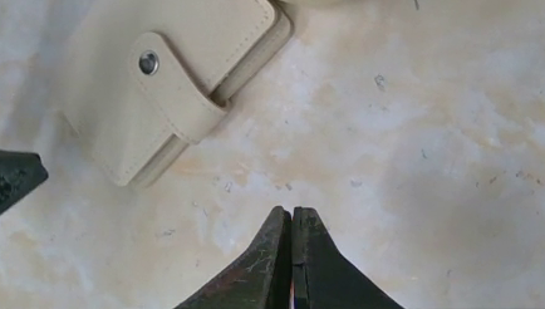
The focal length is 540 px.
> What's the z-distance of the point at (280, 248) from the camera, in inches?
I'd estimate 4.3 inches.
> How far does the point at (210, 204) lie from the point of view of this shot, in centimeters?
Estimated at 23.5 centimeters.
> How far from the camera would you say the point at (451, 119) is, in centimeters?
It's 18.4 centimeters away.
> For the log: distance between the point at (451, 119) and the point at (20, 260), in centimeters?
Approximately 23.5 centimeters.
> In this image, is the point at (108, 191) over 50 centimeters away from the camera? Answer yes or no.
no
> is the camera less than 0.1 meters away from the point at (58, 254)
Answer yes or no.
no
